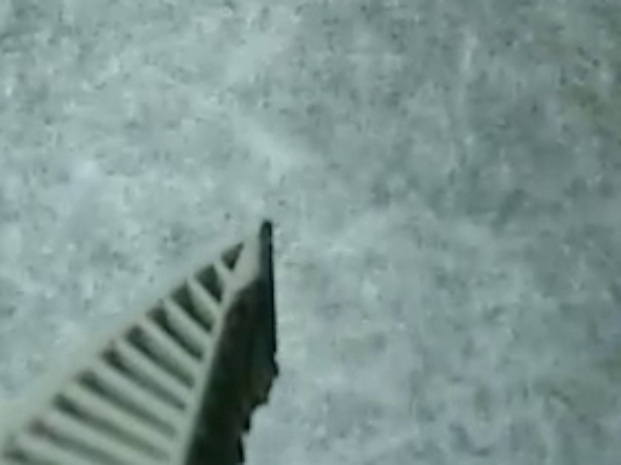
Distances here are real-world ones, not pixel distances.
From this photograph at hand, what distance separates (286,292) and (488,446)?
0.045 metres

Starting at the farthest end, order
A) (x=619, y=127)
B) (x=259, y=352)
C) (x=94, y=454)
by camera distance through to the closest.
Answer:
(x=619, y=127)
(x=259, y=352)
(x=94, y=454)

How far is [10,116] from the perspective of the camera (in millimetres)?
177

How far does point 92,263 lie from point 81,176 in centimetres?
1.5

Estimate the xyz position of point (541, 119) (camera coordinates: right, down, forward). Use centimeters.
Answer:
(4.0, -2.0, 17.2)

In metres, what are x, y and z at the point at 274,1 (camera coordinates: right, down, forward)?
(-0.006, -0.040, 0.172)

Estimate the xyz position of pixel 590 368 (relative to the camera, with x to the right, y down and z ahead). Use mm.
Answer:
(49, 24, 178)

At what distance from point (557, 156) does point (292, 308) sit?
2.10 inches

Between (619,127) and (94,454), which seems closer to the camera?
(94,454)

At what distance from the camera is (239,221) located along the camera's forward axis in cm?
17.8

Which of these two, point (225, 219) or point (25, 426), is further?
point (225, 219)

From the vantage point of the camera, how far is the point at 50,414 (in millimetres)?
98

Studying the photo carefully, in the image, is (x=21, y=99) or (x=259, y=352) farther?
(x=21, y=99)

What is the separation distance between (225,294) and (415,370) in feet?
0.233

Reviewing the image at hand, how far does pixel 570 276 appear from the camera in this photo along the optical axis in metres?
0.175

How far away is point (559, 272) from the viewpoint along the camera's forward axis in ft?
0.576

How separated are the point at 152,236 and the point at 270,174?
2.3 centimetres

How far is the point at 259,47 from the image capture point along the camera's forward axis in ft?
0.567

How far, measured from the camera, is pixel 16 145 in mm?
178

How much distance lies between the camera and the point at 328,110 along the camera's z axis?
17.4 centimetres

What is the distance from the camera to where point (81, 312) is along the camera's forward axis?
182 millimetres

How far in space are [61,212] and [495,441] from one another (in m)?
0.086

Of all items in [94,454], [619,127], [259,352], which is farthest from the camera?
[619,127]
